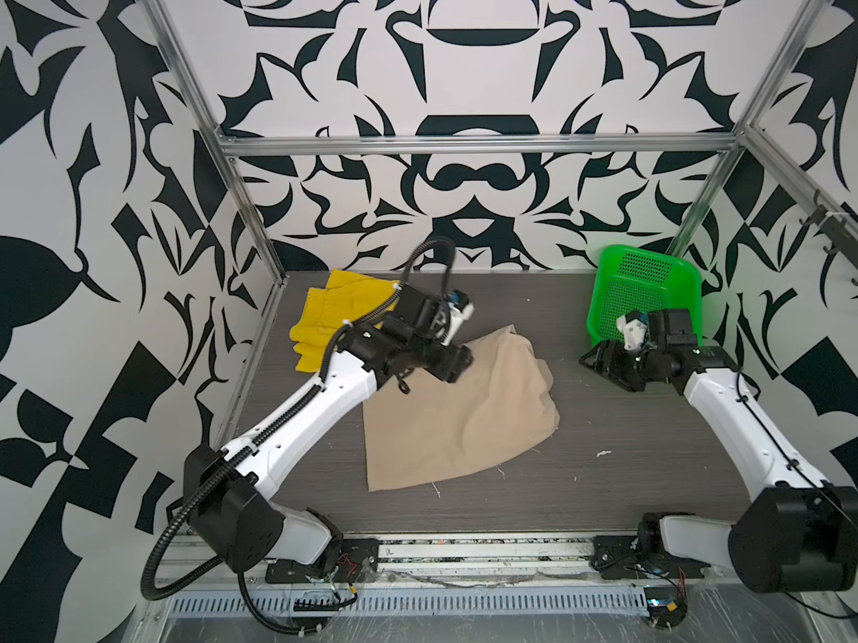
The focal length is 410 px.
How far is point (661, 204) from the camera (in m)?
1.12
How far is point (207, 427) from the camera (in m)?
0.94
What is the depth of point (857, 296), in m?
0.68
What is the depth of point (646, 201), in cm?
111.1
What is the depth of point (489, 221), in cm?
116.2
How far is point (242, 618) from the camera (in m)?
0.70
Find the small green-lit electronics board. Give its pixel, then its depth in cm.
(667, 606), 71.5 cm
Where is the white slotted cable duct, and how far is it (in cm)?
(505, 597), 72.1 cm
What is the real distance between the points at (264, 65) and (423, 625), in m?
1.11
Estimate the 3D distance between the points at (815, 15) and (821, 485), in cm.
85.6
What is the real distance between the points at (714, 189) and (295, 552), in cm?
120.0
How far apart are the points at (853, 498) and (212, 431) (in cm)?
110.8
